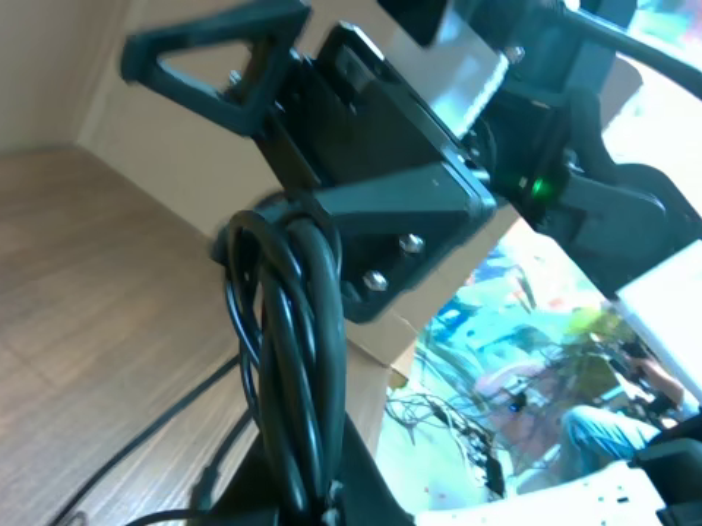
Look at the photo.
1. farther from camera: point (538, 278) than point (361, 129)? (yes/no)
yes
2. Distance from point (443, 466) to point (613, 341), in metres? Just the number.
1.03
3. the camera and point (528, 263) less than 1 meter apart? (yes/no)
no
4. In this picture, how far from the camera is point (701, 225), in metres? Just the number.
0.26
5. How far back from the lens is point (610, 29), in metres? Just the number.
0.22
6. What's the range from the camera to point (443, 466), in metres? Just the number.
2.28
